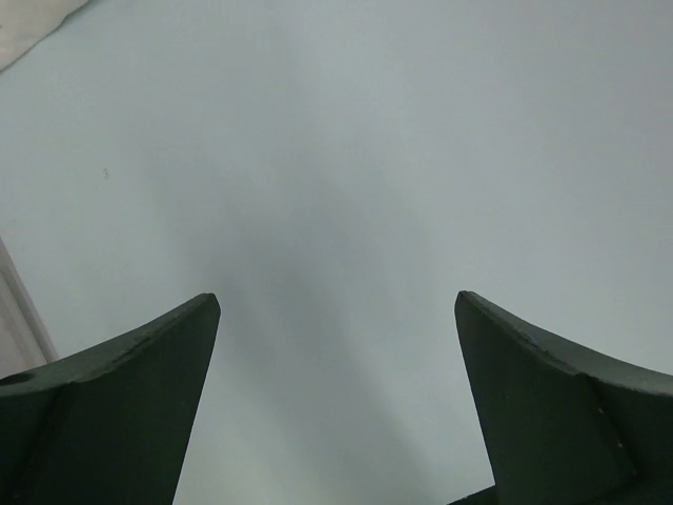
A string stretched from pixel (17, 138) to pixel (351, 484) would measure 0.356 m.
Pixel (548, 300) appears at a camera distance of 0.267 m.
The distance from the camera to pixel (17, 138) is 0.308 m.
